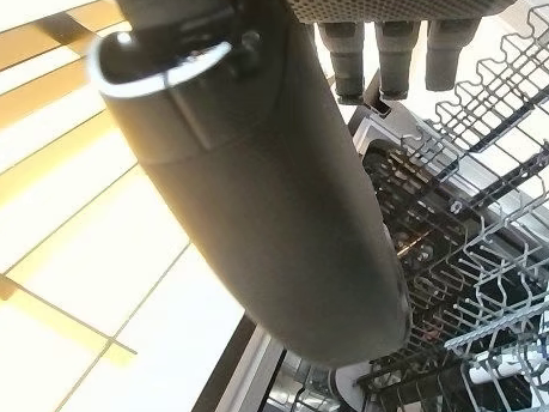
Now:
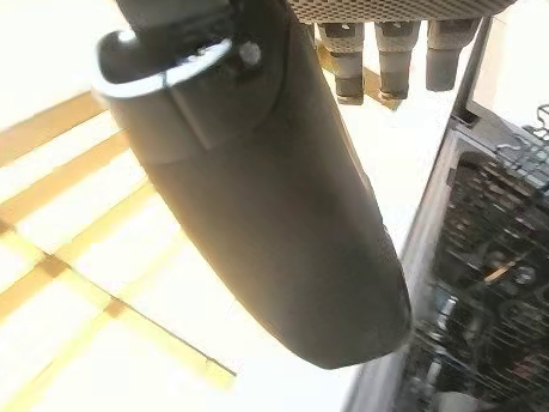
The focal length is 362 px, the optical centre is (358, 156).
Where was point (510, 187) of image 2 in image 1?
[412, 173]
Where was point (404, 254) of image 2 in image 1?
hidden
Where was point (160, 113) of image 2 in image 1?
on the gripper
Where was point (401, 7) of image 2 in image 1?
on the gripper
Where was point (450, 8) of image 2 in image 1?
on the gripper
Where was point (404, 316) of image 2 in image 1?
on the gripper
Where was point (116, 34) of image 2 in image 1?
on the gripper
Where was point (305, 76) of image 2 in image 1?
on the gripper
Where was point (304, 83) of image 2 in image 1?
on the gripper
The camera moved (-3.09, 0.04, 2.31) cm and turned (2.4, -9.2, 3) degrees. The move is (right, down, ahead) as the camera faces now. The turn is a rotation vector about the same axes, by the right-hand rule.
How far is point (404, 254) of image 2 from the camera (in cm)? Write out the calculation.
Match in image 1: hidden, so can't triangulate
Depth ~ 29.6 cm
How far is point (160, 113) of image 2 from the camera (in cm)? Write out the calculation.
Match in image 1: it moves with the camera, so can't triangulate
Depth ~ 5.5 cm
